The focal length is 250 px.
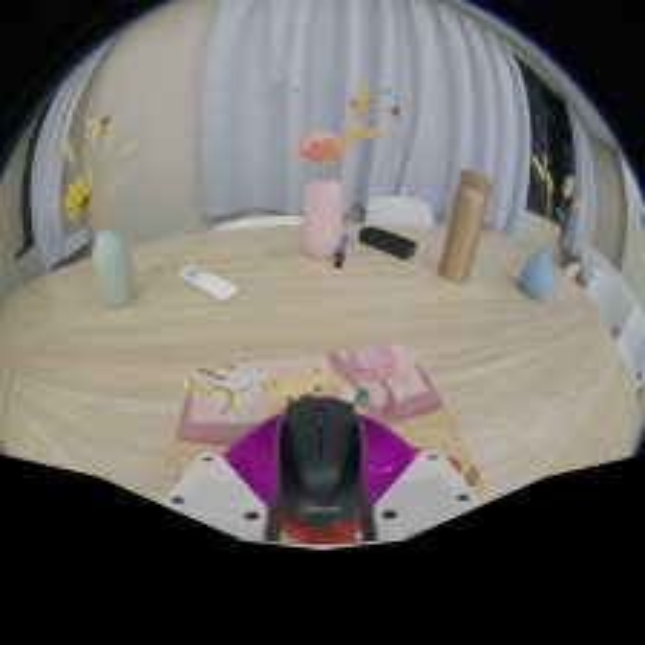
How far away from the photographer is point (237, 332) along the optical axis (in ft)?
0.986

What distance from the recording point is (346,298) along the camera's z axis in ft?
1.212

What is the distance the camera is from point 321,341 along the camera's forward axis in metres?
0.296

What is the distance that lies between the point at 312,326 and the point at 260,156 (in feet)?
2.651

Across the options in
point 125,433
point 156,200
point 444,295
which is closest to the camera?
point 125,433

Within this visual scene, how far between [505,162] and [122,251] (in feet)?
5.284

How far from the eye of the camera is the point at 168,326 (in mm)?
300

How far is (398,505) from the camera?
2.54 inches

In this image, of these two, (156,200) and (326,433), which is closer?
(326,433)

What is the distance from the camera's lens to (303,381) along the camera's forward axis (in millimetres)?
247

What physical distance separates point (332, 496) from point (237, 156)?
3.322 ft

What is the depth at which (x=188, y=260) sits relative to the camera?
1.493ft

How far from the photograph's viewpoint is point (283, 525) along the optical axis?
135mm

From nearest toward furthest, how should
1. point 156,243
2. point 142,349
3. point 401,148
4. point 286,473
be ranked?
1. point 286,473
2. point 142,349
3. point 156,243
4. point 401,148

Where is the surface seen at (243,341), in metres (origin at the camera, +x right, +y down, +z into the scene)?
(-0.095, 0.023, 0.290)

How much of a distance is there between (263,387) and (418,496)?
0.194 m

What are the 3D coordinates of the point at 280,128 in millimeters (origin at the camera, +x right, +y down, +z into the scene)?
(-152, -698, 698)

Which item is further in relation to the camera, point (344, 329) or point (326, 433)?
point (344, 329)

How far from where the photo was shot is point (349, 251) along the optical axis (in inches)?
19.58

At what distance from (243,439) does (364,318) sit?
249mm

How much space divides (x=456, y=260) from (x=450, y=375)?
247 mm

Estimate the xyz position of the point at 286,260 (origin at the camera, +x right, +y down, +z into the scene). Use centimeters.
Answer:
(-6.8, -11.3, 45.6)

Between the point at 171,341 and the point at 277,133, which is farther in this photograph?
the point at 277,133
